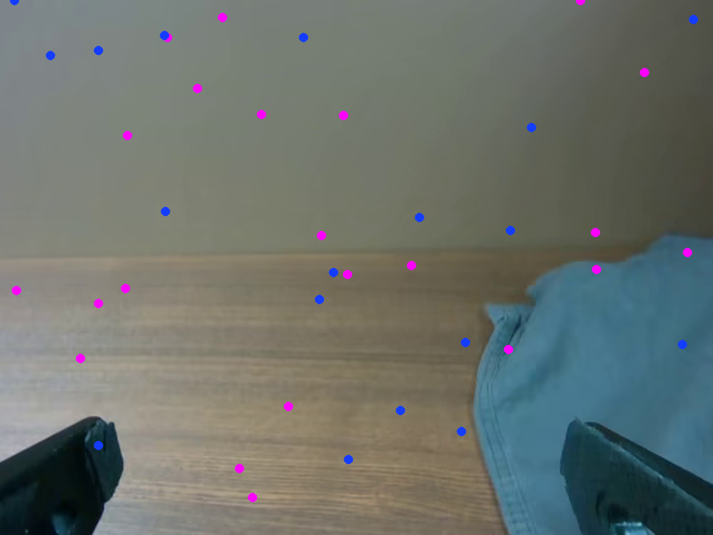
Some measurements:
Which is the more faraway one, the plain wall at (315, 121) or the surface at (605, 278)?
The plain wall at (315, 121).
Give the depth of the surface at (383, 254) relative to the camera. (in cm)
62.4 centimeters.
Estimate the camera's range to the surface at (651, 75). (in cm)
50.4 centimeters.
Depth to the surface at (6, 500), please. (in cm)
6.4 centimeters.
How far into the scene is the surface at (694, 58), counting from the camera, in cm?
49.5 centimeters.
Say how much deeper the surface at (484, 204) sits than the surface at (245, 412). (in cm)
21.0 centimeters.
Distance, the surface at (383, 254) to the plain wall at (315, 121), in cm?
18.7 centimeters.
